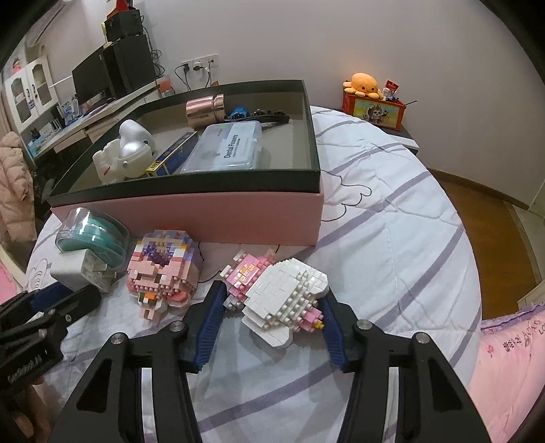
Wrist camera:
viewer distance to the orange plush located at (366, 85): 29.6 in
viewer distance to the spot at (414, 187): 6.5 in
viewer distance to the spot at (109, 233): 4.9 in
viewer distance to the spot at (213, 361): 3.8 in
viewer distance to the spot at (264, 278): 3.9 in
